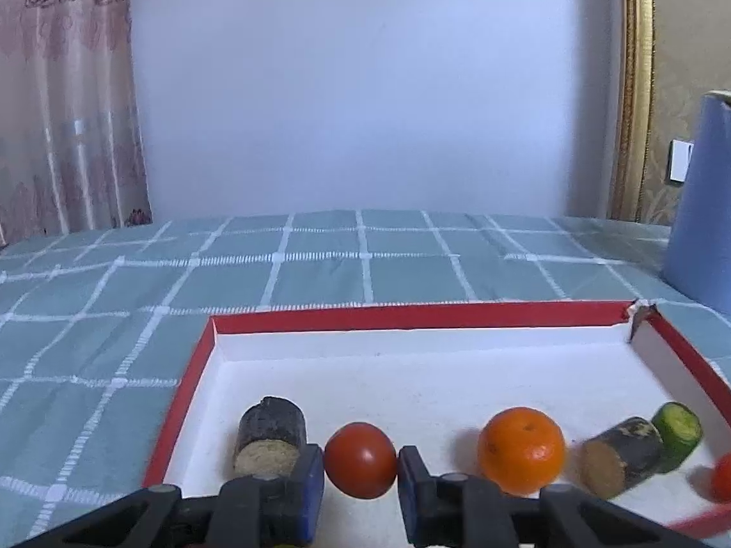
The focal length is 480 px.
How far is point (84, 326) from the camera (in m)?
0.358
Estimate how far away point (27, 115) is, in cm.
78.6
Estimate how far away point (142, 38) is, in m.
0.976
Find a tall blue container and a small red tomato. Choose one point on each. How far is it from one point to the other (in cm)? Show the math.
Tall blue container: pixel (729, 234), depth ≈ 36.8 cm
Small red tomato: pixel (360, 459), depth ≈ 14.3 cm
Gap across the image ≈ 39.8 cm
Depth gap = 36.8 − 14.3 = 22.5 cm
Straight-line distance = √(gap across the image² + depth gap²) = √(39.8² + 22.5²) = 45.7 cm
